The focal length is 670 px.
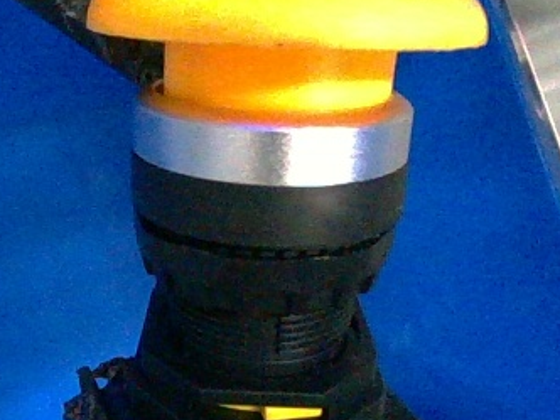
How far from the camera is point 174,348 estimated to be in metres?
0.074

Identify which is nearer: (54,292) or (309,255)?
(309,255)

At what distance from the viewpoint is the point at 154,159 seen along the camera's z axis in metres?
0.067

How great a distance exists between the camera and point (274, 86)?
2.52 inches

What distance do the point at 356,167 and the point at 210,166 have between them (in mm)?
14

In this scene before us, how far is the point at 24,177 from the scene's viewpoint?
34.2cm

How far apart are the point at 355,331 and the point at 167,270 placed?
0.024 m

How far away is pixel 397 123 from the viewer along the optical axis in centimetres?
6.9

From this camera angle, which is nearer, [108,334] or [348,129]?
[348,129]

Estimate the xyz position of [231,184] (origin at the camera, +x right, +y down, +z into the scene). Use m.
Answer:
(-0.005, -0.002, 0.064)

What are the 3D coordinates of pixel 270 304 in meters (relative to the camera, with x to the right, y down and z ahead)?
(-0.001, 0.010, 0.068)

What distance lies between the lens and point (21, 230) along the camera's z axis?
33.2 cm

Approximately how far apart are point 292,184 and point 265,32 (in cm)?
1.4

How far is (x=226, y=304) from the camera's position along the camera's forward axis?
0.068 meters

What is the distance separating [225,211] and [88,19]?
0.90 inches

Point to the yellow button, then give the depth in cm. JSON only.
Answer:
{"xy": [282, 76], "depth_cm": 6.4}

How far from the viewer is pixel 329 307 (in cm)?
7.2

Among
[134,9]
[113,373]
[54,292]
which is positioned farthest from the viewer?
[54,292]
